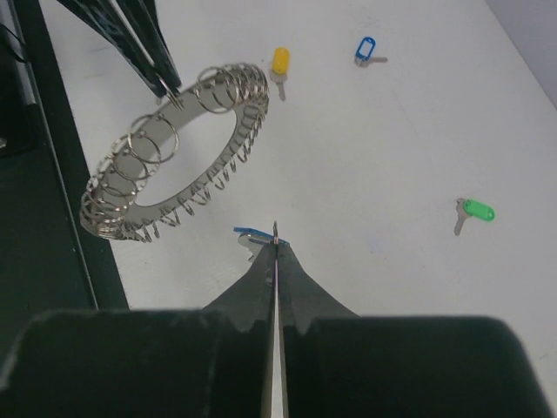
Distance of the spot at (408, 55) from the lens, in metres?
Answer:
around 0.540m
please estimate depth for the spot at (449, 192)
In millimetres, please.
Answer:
around 481mm
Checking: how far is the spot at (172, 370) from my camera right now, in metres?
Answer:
around 0.030m
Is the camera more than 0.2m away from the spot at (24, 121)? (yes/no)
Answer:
yes
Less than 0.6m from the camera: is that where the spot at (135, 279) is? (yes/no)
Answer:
yes
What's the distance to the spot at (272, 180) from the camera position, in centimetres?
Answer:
around 45.1cm
